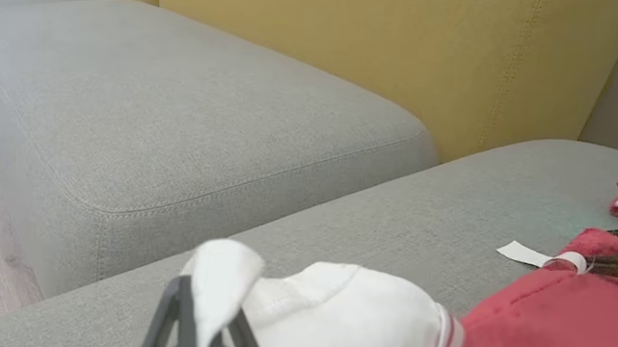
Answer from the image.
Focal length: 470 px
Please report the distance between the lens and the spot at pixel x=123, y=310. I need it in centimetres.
Roughly 28.4cm from the viewpoint.
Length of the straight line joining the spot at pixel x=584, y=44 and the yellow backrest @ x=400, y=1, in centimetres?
It comes to 26.1cm.
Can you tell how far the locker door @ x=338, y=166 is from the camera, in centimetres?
No locker door in view, so I can't say.
